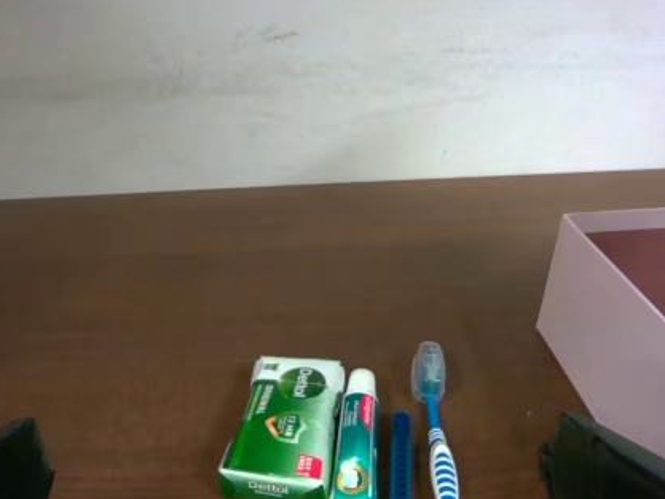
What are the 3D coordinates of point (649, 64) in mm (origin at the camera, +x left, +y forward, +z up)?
(-341, 578, 199)

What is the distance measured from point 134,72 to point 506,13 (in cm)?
39.9

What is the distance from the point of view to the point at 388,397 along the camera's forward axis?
1.100 ft

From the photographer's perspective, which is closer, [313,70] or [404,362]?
[404,362]

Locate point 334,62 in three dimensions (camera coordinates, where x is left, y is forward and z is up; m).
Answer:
(-0.001, 0.564, 0.202)

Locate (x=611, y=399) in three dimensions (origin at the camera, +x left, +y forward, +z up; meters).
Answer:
(-0.155, 0.294, -0.083)

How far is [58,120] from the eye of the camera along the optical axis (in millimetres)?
583

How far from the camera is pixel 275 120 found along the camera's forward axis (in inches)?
23.38

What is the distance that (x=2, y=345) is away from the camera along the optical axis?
0.39m

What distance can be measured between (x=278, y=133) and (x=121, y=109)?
0.592ft

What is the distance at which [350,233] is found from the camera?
0.53 meters

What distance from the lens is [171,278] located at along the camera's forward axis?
46.4 centimetres

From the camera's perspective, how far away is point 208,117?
23.16 inches

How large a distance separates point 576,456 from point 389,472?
0.715 ft

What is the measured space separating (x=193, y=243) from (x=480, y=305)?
0.28 metres

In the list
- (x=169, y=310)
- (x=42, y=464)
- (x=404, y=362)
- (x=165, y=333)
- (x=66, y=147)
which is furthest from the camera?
(x=66, y=147)

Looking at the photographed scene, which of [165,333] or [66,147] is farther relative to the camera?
[66,147]

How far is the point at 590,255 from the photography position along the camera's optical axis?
1.021 ft

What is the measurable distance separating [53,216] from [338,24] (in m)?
0.39

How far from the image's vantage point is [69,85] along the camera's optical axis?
0.56m

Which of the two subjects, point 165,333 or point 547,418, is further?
point 165,333

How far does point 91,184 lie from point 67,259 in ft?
0.52

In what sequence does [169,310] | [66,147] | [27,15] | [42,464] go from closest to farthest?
1. [42,464]
2. [169,310]
3. [27,15]
4. [66,147]
